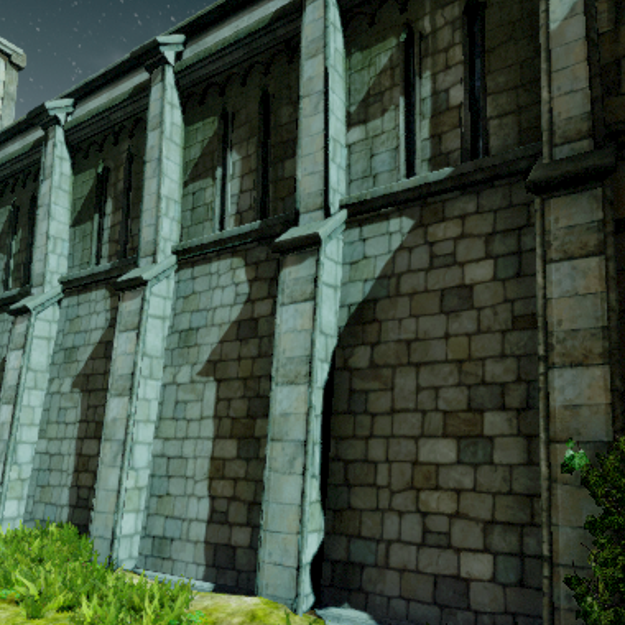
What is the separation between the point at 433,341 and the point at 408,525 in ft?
7.55

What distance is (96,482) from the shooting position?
8962mm

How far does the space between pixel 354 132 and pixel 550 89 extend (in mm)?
3033

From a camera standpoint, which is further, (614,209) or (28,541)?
(28,541)

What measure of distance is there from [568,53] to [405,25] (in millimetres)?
2832

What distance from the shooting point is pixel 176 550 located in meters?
8.10

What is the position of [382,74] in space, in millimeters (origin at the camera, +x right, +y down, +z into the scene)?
(1092, -3473, 8284)

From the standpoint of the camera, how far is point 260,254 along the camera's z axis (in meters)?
8.96

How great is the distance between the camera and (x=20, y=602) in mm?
5564

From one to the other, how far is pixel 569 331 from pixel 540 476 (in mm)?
1496

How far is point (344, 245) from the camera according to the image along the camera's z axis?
26.0ft

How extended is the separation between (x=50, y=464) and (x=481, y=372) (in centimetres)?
897

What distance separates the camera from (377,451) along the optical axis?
6.55 meters

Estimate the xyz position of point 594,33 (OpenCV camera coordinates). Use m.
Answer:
(3.18, -3.08, 6.04)

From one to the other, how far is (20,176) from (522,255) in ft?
42.9

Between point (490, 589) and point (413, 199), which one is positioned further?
point (413, 199)

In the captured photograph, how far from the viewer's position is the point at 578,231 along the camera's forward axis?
17.7ft

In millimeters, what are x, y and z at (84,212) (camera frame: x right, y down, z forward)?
(-4940, -2083, 12573)

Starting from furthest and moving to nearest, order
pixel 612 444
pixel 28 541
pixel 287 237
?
pixel 28 541, pixel 287 237, pixel 612 444

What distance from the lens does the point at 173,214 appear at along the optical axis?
34.1ft

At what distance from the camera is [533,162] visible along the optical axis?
644cm

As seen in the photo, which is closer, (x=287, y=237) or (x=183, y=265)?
(x=287, y=237)

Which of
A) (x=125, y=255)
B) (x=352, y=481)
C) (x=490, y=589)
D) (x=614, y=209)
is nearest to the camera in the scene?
(x=490, y=589)
